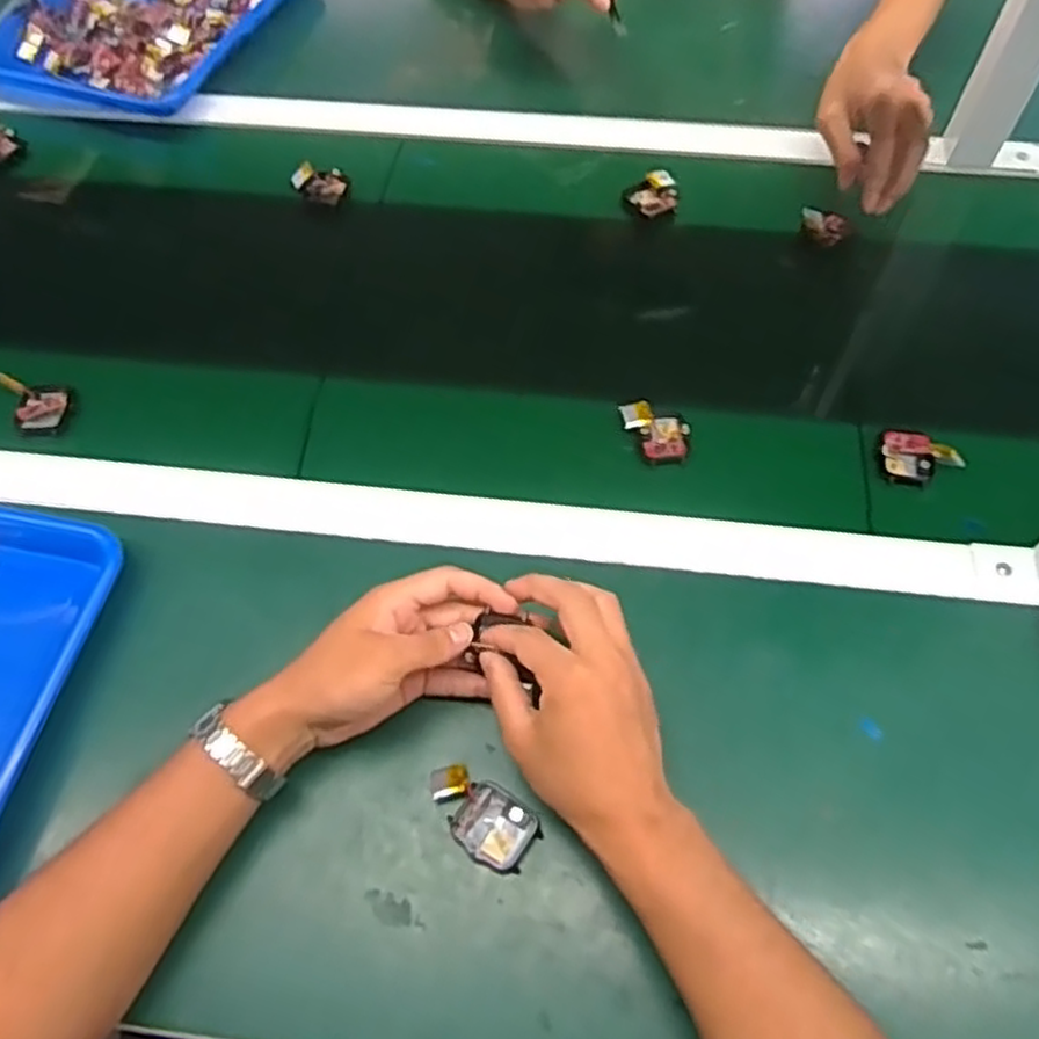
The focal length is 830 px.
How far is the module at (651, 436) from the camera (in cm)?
60.9
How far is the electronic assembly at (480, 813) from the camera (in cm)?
47.8
